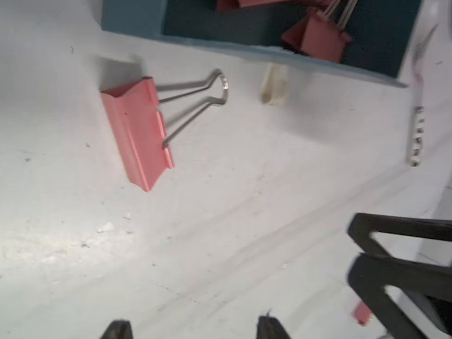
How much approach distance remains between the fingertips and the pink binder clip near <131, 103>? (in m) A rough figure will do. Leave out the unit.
0.08
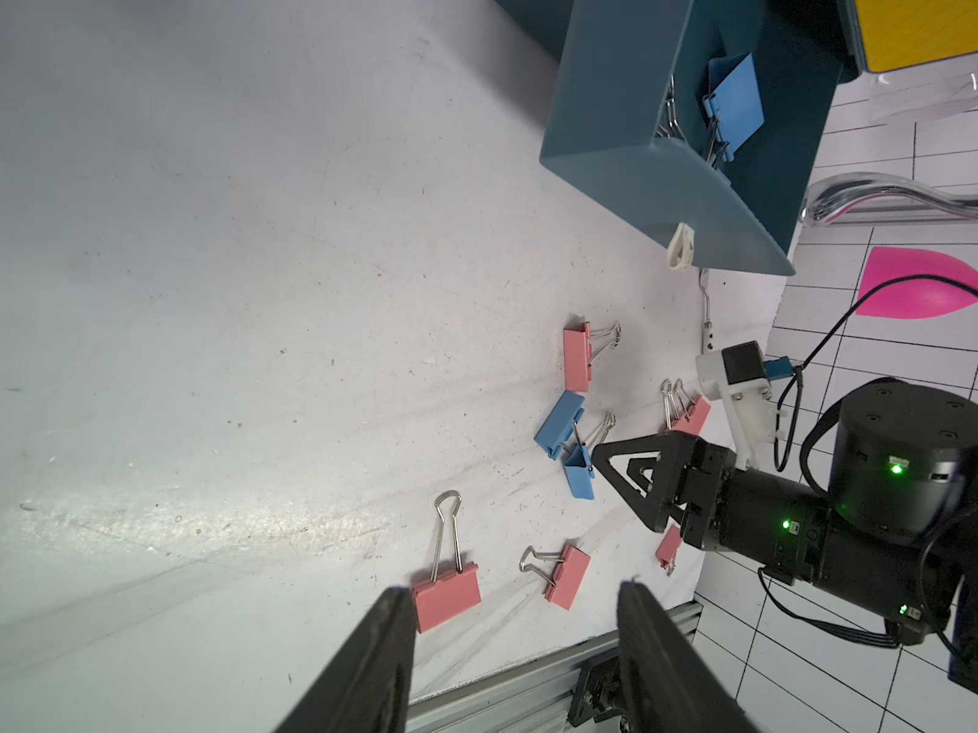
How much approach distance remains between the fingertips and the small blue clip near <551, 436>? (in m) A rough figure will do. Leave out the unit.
0.22
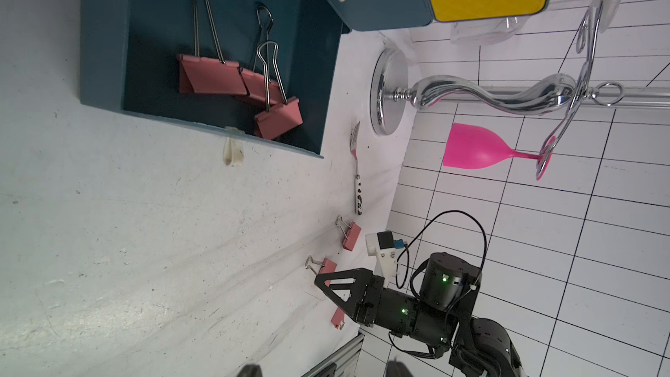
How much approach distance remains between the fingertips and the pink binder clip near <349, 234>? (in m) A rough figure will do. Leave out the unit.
0.40
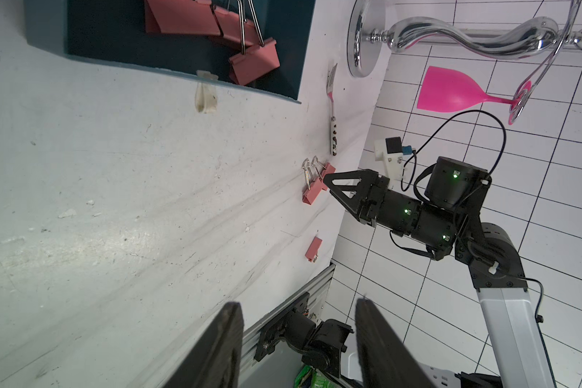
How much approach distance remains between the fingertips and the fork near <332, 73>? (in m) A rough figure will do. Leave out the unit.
0.39
